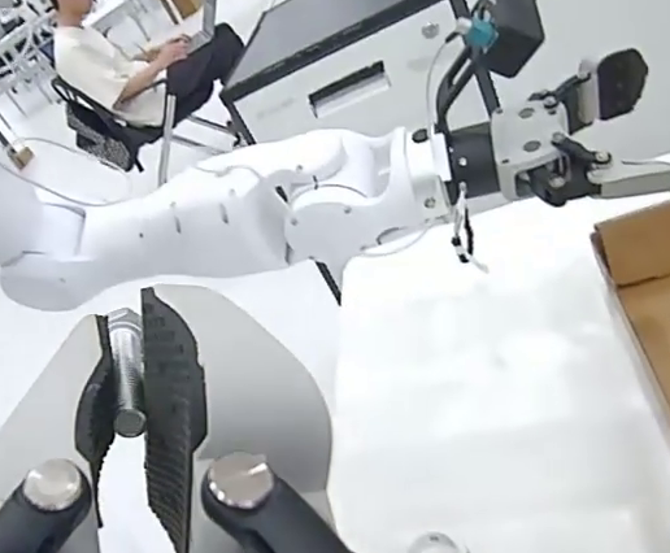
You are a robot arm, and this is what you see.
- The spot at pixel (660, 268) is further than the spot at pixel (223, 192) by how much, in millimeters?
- 87 mm
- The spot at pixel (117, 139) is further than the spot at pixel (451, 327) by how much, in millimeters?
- 2179 mm
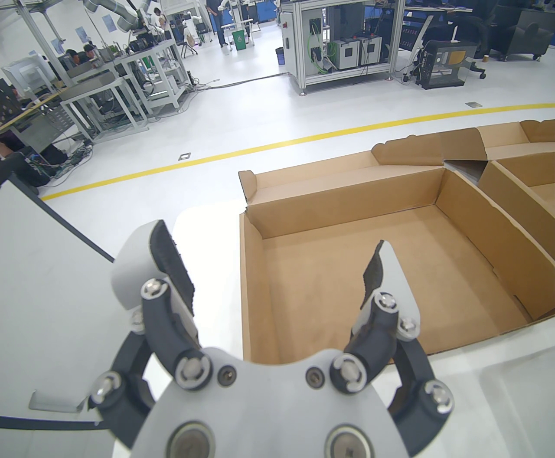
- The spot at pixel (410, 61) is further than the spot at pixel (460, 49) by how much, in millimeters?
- 388 mm
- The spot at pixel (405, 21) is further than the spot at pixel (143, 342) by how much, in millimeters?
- 2186 mm
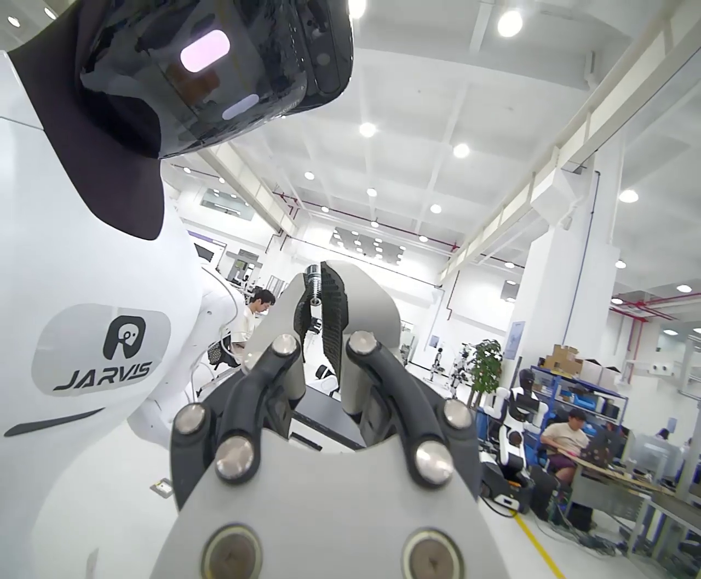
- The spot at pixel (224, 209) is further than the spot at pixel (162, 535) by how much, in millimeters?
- 6337 mm
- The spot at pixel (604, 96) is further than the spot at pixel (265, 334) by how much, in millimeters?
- 2777 mm
